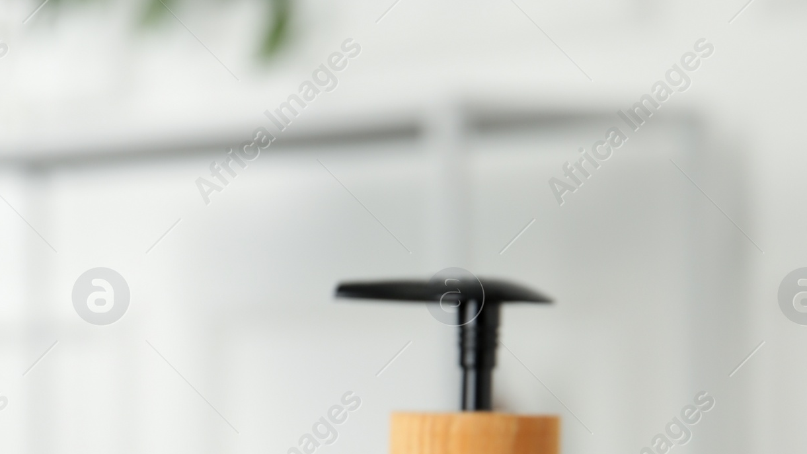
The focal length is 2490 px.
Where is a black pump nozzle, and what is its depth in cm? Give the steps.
Position in the image: (462, 313)
Endpoints: (343, 281), (497, 345)
Apparent size = √((497 - 343)² + (345 - 281)²) = 167 px
Real size ≈ 5.0 cm
Depth = focal length × real size / apparent size = 2490 × 5.0 / 167 = 74.6 cm
